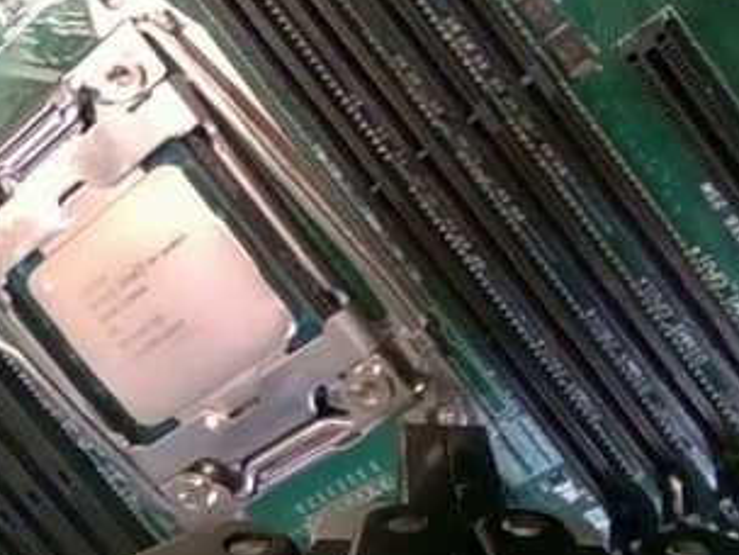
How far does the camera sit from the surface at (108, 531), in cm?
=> 20.4 cm
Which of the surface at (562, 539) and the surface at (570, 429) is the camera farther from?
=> the surface at (570, 429)
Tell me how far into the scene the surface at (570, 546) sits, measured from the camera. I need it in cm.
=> 10.8 cm
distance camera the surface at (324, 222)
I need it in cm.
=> 16.4 cm
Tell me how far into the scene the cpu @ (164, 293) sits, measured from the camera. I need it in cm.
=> 17.0 cm
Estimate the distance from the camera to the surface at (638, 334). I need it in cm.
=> 15.5 cm
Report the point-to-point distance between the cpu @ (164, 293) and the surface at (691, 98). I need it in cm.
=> 9.4 cm
